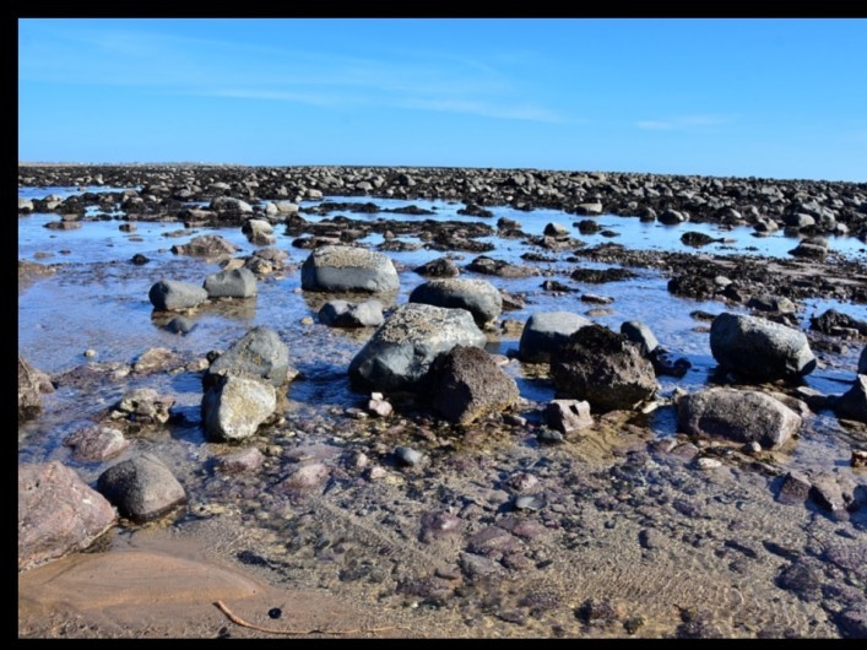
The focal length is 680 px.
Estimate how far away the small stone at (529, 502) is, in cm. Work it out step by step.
Edges: (513, 503), (546, 502)
True span ~ 17.4 cm
Apparent span = sqrt((546 - 513)**2 + (503 - 502)**2) = 33 px
Distance from the camera = focal length * true span / apparent span = 680 * 17.4 / 33 = 358.5 cm
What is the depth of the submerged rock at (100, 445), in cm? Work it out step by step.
Edges: (63, 443), (129, 443)
True span ~ 39.6 cm
Apparent span = 129 - 63 = 66 px
Distance from the camera = focal length * true span / apparent span = 680 * 39.6 / 66 = 408.0 cm
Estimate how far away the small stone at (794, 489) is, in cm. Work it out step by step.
Edges: (778, 487), (811, 487)
True span ~ 18.5 cm
Apparent span = 811 - 778 = 33 px
Distance from the camera = focal length * true span / apparent span = 680 * 18.5 / 33 = 381.2 cm
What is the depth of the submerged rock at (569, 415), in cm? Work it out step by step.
Edges: (543, 417), (593, 417)
True span ~ 34.0 cm
Apparent span = 593 - 543 = 50 px
Distance from the camera = focal length * true span / apparent span = 680 * 34.0 / 50 = 462.4 cm
